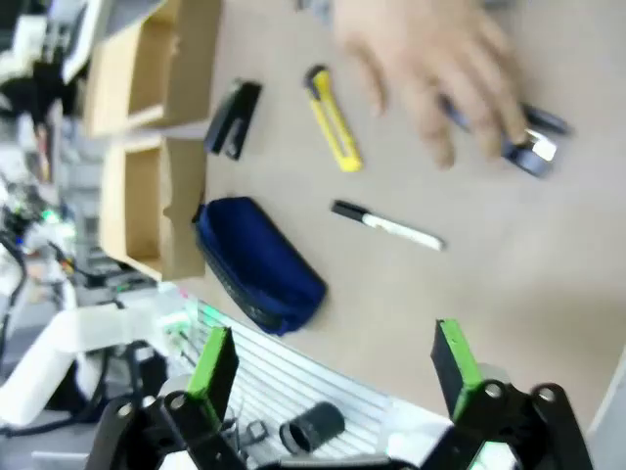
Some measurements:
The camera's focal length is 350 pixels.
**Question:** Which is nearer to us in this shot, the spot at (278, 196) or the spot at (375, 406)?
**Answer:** the spot at (278, 196)

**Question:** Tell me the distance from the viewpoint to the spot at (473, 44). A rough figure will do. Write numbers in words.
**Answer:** two hundred two millimetres

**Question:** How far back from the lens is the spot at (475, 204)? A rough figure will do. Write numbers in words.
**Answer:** three hundred ten millimetres

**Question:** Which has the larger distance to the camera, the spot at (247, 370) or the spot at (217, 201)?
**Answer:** the spot at (247, 370)

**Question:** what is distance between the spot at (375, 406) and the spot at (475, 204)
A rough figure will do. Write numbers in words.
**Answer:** four hundred twenty-two millimetres

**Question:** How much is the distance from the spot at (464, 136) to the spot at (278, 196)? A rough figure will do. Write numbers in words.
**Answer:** two hundred fifty-nine millimetres

